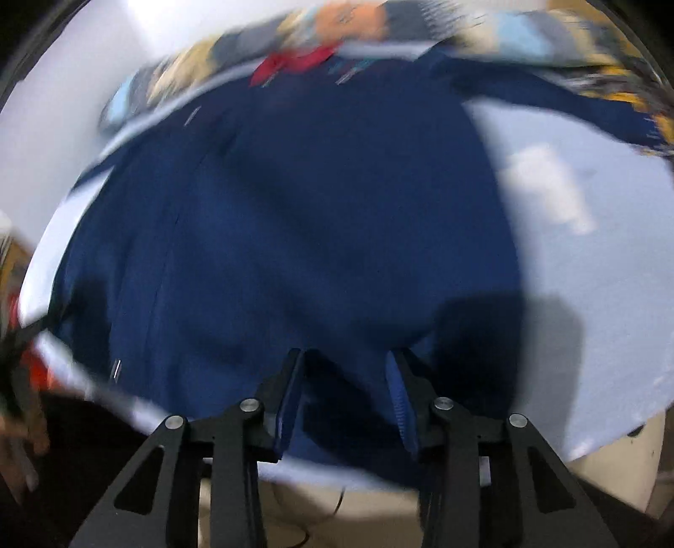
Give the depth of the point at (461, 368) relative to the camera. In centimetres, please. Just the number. 11.3
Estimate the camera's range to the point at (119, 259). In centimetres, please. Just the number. 17.8
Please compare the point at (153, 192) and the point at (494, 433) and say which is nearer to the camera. point at (494, 433)
